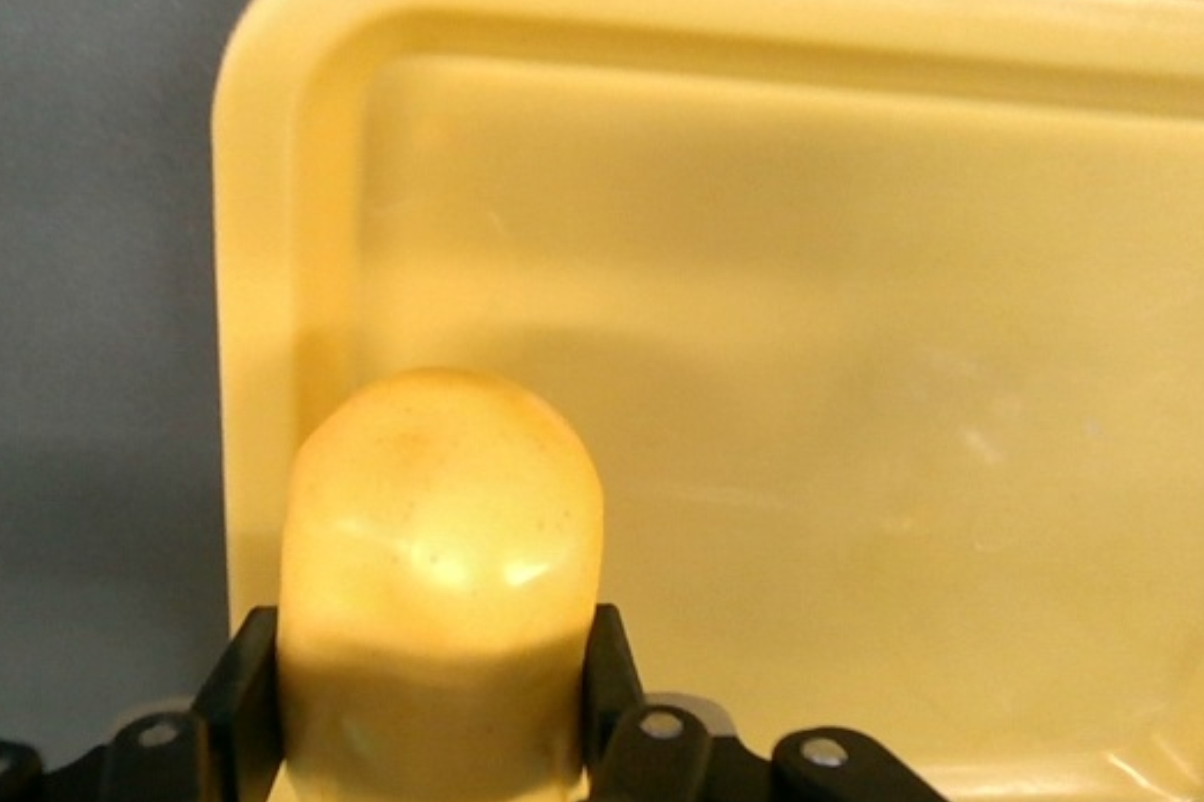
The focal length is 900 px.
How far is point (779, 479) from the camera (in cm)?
22.9
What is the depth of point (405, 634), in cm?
12.9
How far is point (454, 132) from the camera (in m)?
0.186
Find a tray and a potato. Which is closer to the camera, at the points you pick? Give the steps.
Tray: at (786, 248), depth ≈ 20.4 cm
Potato: at (442, 597), depth ≈ 12.7 cm
Comparison: 12.7 < 20.4
Answer: potato
